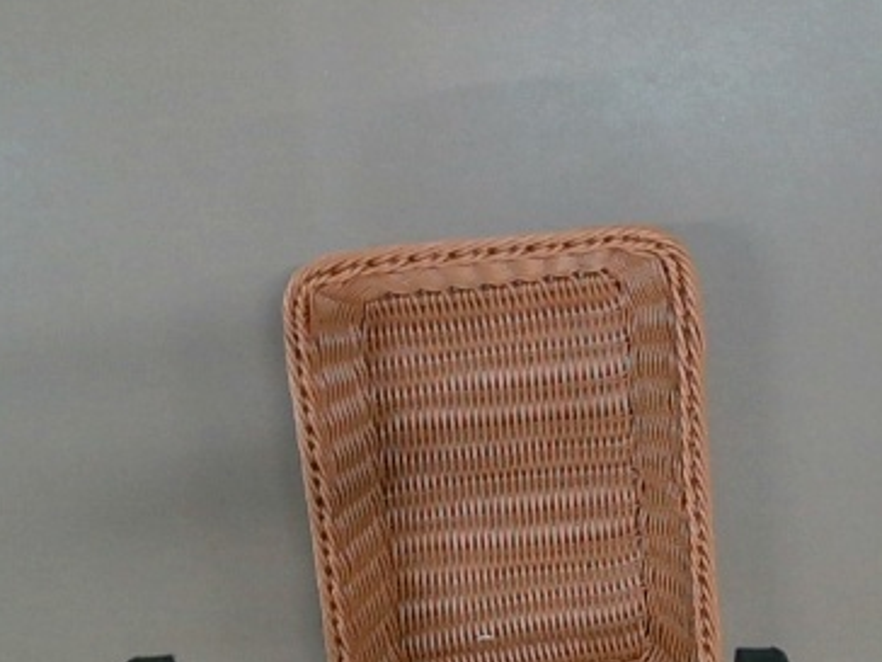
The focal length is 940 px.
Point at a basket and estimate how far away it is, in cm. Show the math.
Position in the image: (497, 394)
Edge pixels: (311, 521), (709, 488)
Apparent size = √((709 − 311)² + (521 − 488)²) = 399 px
Physical size ≈ 24.0 cm
Depth = focal length × physical size ÷ apparent size = 940 × 24.0 ÷ 399 = 56.5 cm
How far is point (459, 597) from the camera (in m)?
0.629
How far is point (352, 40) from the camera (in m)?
0.575
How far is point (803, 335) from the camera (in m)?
0.602
